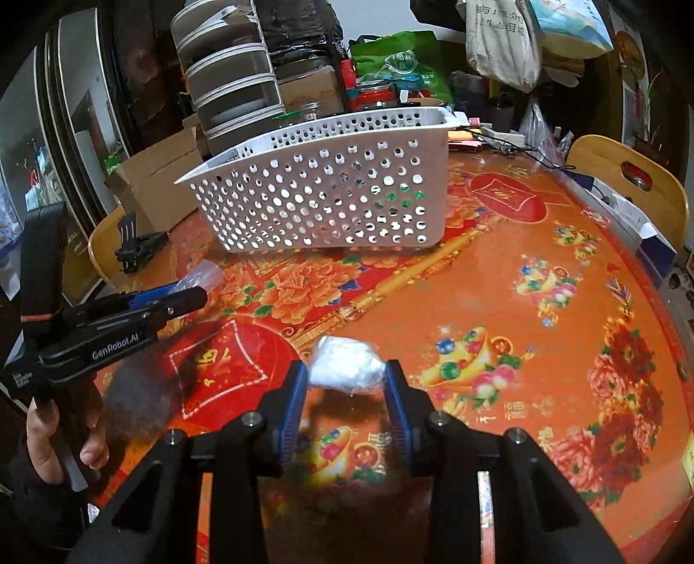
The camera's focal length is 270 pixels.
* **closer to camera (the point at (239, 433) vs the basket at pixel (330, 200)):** point at (239, 433)
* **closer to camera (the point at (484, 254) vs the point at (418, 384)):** point at (418, 384)
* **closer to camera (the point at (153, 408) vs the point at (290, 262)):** point at (153, 408)
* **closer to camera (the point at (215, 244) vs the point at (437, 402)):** point at (437, 402)
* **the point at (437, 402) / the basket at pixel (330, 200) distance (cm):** 18
